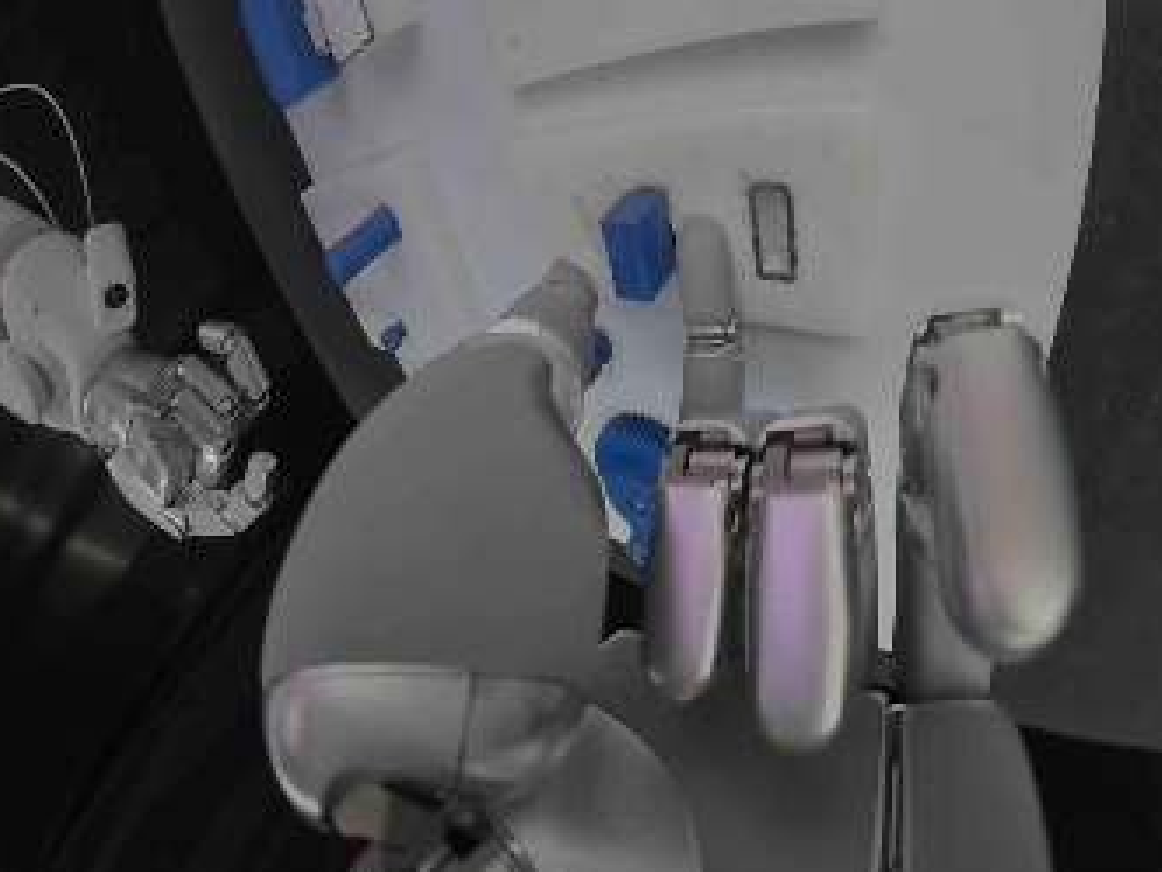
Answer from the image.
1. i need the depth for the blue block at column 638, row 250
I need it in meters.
Around 0.121 m.
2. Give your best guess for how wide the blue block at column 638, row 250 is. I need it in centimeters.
1.9 cm wide.
